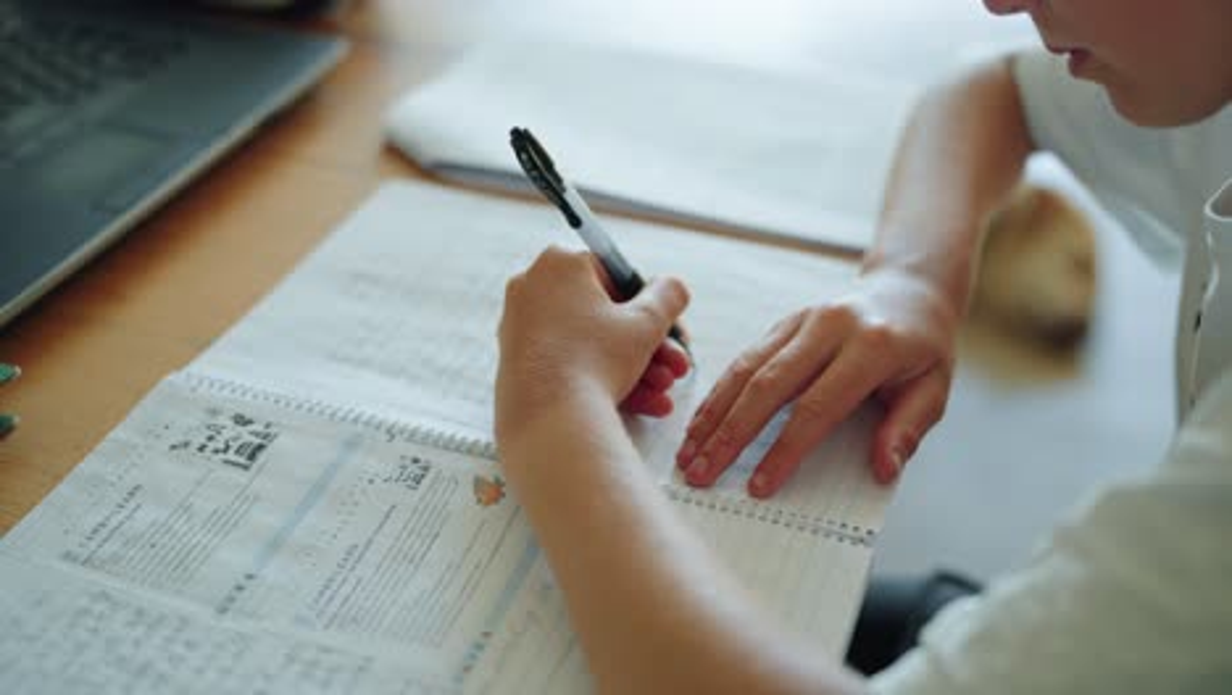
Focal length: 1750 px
How much distance separates the camera from the black pen at (580, 217)? 77.4 centimetres
Please compute the straight-line distance between the pen clip at (543, 172) and the shirt sleeve at (1106, 154). 31.5 centimetres
Say whether the shirt sleeve at (1106, 154) sits closer to the lens than the spiral binding wire at (343, 414) does. Return a boolean. False
Let me know the depth of point (483, 467). 73.5 centimetres
Between point (506, 209) and point (867, 517), which is further from where the shot was taken? Point (506, 209)
Please compute the straight-line distance between the spiral binding wire at (343, 414) and the black pen at (580, 217). 13.5 centimetres
What's the distance from my viewpoint to the pen clip at (543, 172)? 76.1 centimetres
